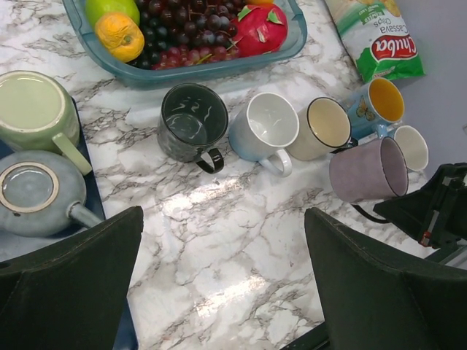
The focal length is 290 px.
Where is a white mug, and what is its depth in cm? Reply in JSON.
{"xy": [325, 131], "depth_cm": 49.5}
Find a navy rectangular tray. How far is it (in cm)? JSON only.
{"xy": [13, 246], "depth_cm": 34.1}
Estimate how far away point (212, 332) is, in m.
0.404
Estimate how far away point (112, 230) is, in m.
0.113
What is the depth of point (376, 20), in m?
0.586
